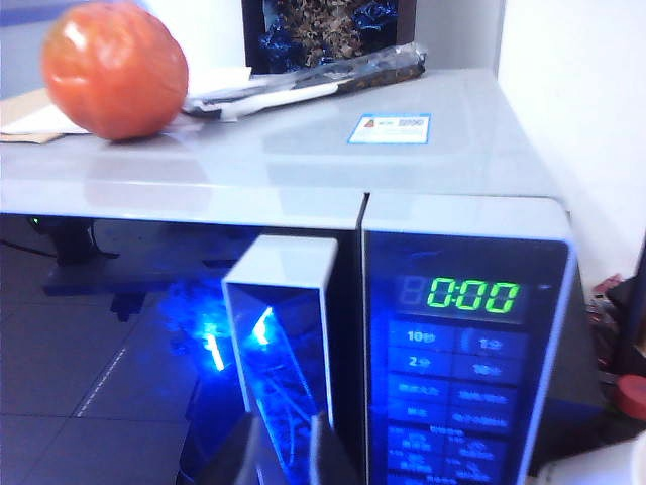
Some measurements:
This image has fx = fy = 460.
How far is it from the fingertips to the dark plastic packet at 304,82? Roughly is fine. 324 millimeters
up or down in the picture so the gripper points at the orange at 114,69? up
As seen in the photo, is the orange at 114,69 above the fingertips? yes
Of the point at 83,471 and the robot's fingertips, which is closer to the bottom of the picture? the point at 83,471
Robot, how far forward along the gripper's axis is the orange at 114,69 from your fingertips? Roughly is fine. 189 millimeters
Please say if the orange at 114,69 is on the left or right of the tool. left
